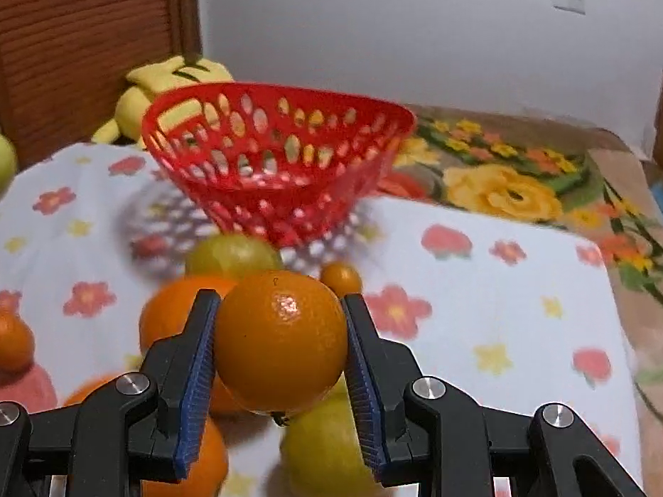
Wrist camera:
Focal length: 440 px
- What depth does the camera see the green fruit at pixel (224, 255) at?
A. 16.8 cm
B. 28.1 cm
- B
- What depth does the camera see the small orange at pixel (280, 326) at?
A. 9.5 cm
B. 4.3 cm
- A
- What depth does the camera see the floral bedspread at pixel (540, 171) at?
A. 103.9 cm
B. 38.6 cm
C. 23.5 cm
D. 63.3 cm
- A
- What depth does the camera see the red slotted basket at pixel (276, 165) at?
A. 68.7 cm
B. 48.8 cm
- B
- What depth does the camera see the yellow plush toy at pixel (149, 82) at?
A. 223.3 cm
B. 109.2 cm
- B
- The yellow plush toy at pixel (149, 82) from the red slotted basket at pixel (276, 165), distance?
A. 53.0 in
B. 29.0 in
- B
